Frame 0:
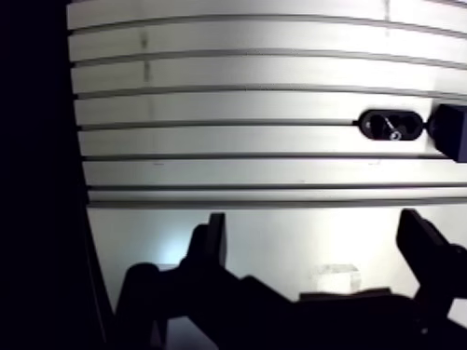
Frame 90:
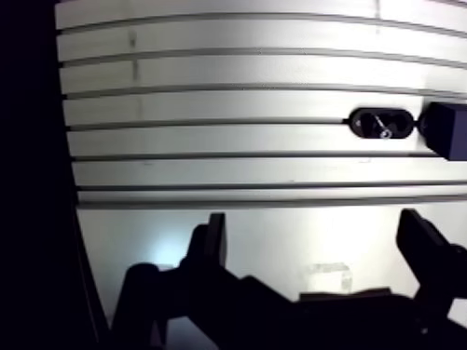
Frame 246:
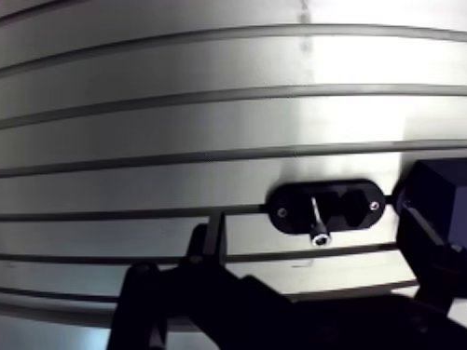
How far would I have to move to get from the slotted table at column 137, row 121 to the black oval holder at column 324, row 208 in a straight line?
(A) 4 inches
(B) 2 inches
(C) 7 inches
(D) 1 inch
(C)
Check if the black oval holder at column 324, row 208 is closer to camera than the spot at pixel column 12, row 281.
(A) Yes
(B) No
(A)
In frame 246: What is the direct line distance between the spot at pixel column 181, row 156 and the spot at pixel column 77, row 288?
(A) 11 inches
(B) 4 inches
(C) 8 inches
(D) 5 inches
(C)
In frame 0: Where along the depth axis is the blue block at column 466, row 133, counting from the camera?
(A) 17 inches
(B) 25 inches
(A)
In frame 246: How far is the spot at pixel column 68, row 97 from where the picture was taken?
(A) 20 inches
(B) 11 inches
(B)
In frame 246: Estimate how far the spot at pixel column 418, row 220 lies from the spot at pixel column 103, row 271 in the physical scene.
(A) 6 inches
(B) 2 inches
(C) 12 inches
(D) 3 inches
(C)
